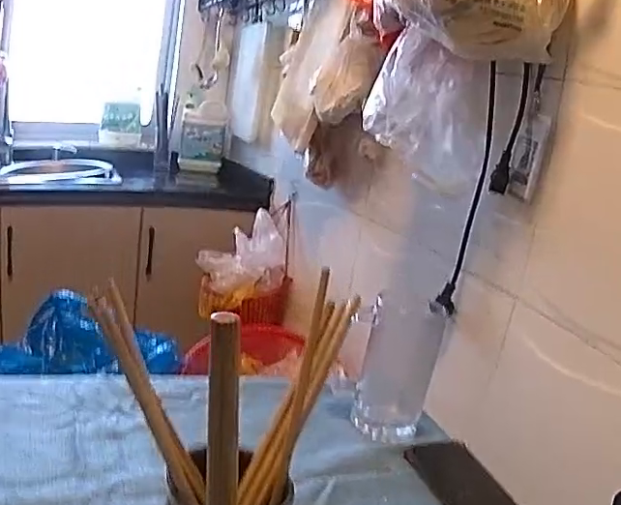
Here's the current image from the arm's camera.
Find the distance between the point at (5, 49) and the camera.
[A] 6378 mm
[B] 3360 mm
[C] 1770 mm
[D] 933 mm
[C]
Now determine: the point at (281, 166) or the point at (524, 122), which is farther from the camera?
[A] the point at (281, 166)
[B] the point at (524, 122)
[A]
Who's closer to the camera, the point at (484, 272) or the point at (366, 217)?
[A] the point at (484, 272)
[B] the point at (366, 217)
[A]
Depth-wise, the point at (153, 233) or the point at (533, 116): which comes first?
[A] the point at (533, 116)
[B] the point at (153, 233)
[A]
